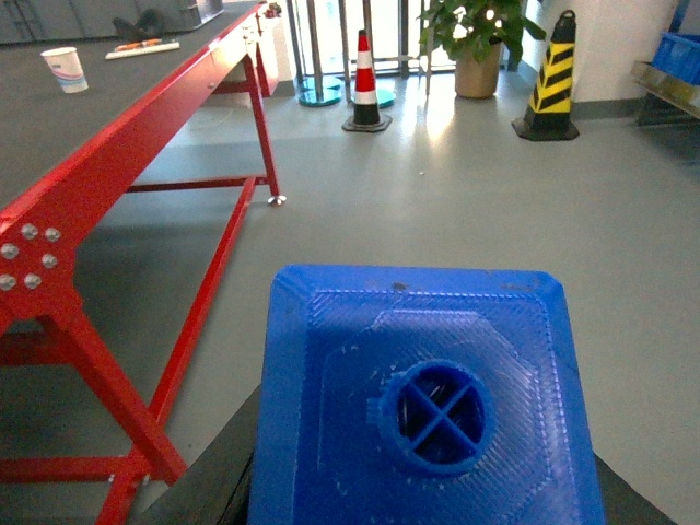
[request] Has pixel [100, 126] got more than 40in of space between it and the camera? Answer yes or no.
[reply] no
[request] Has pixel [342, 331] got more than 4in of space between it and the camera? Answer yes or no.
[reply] no
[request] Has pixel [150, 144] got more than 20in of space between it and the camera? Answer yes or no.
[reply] yes
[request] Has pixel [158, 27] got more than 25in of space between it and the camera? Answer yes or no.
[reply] yes
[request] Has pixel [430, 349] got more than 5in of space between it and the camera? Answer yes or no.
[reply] no
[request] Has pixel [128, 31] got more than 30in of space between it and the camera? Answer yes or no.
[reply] yes
